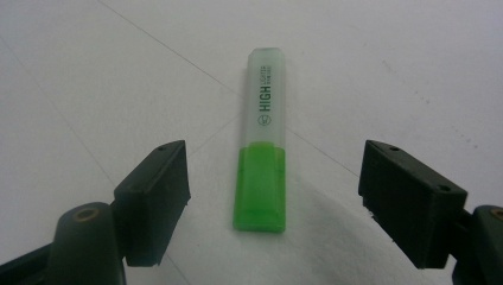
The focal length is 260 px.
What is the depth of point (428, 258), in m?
0.070
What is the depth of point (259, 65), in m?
0.165
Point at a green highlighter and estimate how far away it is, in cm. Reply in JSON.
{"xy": [259, 204], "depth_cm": 11.5}
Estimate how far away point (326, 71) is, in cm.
17.8
